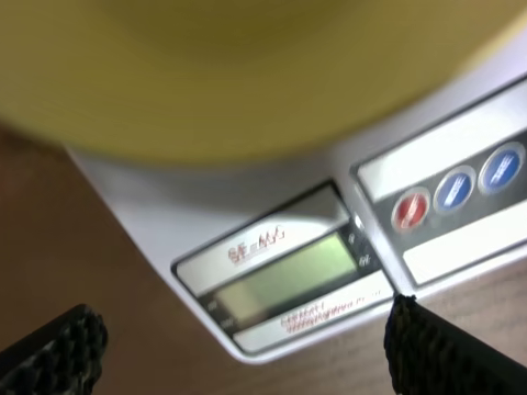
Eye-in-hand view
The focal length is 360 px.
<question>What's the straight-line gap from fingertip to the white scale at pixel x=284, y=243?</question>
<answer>38 millimeters</answer>
